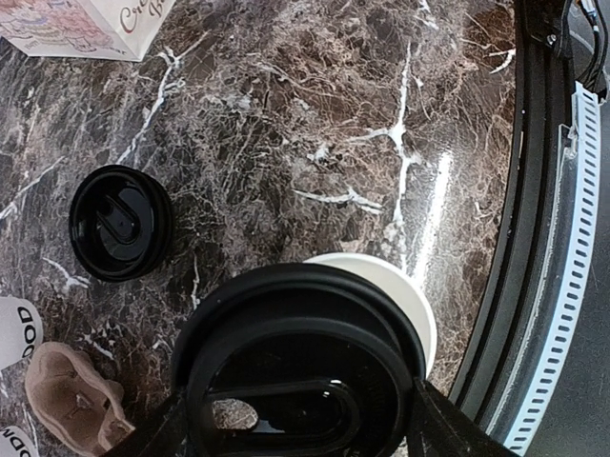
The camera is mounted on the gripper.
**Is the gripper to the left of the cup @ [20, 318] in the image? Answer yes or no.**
no

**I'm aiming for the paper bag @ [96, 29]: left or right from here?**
left

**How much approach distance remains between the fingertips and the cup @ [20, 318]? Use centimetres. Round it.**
roughly 11 cm

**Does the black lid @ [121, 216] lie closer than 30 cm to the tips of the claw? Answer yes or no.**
yes

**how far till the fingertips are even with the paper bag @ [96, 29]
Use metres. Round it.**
roughly 0.21 m

